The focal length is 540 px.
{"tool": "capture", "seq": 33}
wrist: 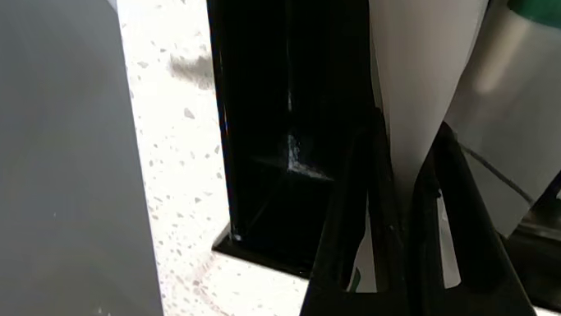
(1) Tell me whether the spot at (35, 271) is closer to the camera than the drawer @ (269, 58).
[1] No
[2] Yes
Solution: 1
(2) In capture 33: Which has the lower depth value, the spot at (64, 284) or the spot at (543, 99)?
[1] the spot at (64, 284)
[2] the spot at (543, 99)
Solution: 2
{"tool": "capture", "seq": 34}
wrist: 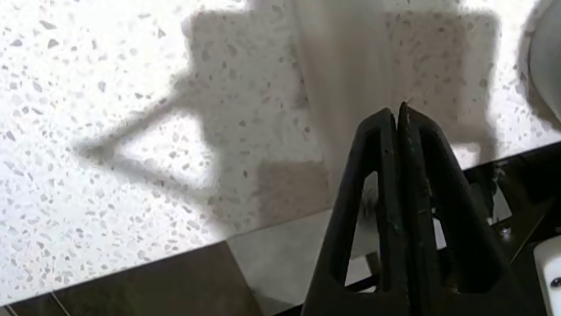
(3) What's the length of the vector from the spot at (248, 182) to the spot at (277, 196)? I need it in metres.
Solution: 0.014 m.
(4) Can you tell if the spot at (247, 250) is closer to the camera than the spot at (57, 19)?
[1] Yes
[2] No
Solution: 2
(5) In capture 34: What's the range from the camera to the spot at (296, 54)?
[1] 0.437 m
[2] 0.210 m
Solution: 2
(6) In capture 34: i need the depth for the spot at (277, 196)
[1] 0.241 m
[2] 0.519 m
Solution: 1
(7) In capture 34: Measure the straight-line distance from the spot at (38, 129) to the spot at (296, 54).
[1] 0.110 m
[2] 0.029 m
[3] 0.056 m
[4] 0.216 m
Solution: 1
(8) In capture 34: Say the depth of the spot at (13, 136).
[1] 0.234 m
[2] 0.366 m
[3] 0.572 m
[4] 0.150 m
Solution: 1
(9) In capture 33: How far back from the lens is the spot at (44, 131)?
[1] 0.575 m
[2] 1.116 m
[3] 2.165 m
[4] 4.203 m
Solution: 2
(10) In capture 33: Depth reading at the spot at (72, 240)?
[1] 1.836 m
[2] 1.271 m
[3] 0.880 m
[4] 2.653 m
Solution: 2
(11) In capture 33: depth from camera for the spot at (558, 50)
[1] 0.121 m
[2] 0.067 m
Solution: 1
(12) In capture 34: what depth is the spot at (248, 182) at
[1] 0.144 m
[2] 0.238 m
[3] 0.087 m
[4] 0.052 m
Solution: 2
